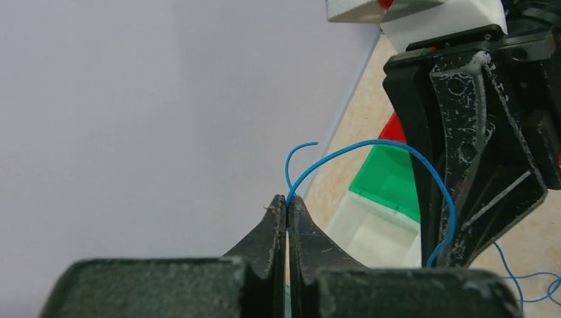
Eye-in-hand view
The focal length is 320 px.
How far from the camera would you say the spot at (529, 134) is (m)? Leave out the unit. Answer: 0.150
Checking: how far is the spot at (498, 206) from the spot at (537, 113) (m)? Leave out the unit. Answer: 0.053
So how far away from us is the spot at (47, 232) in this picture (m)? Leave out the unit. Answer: 0.556
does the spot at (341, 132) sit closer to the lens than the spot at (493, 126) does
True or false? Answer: false
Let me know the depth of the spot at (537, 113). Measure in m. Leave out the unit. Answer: 0.149
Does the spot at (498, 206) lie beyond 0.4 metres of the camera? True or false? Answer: false
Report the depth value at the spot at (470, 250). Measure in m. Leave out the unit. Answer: 0.169
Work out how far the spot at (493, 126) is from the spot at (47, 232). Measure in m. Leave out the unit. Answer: 0.669
